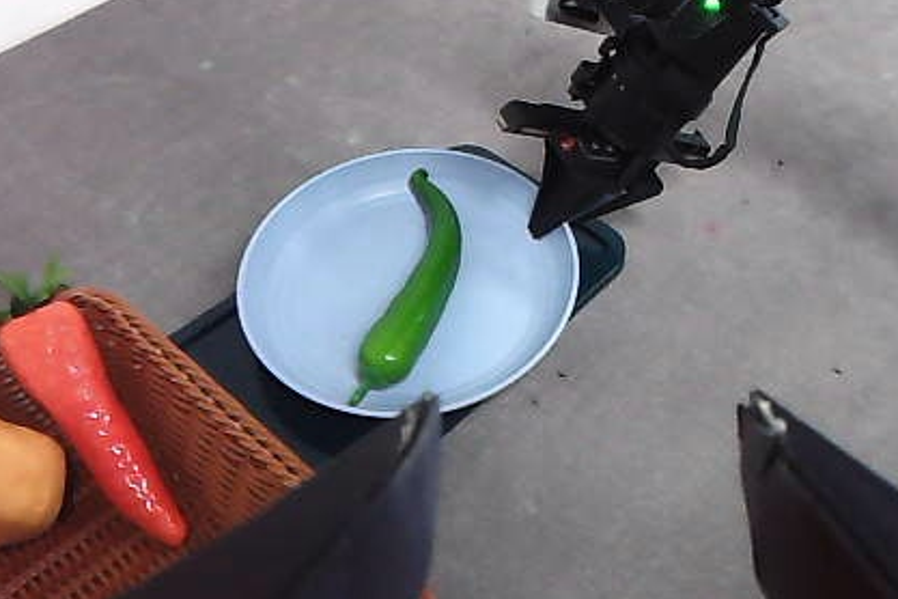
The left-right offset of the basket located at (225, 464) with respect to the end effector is 177 millimeters to the left.
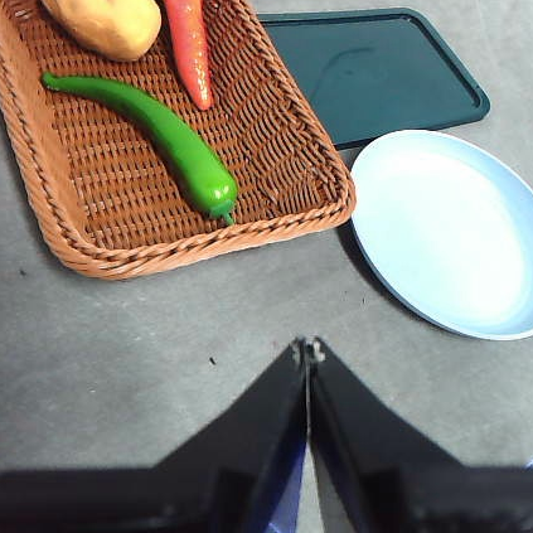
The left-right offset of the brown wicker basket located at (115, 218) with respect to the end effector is 122 millimeters to the left.
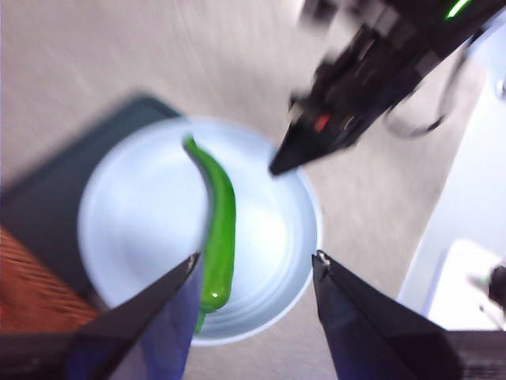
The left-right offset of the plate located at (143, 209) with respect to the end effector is 122 millimeters to the left.
